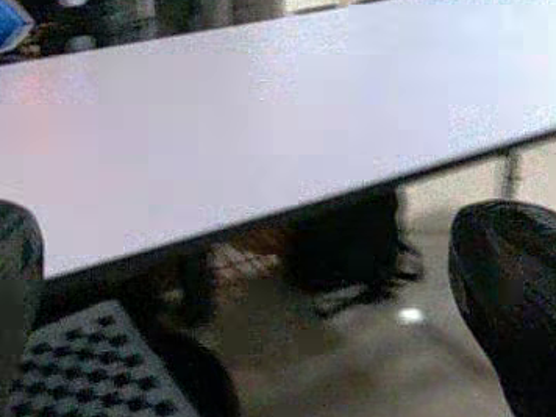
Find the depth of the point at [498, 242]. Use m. about 0.092 metres
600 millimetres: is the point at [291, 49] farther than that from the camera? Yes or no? yes
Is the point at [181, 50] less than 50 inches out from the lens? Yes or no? yes
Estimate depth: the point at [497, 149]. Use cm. about 61.7 centimetres
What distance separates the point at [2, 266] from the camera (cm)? about 8.1 centimetres
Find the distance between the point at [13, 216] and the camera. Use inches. about 3.4 inches
